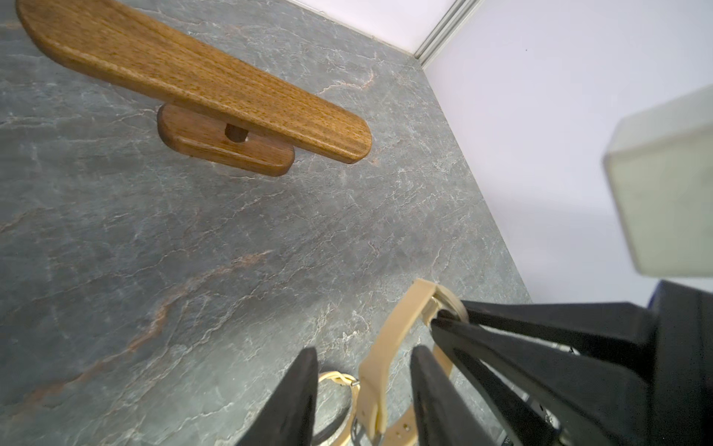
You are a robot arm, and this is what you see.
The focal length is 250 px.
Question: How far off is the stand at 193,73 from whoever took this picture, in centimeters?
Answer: 18.9 centimeters

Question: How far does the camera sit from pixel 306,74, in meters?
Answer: 0.388 meters

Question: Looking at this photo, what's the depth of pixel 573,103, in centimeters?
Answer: 48.8 centimeters

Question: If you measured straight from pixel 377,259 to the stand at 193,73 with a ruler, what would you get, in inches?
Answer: 10.0 inches

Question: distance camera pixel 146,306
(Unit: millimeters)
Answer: 187 millimeters

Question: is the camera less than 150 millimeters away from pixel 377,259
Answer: no

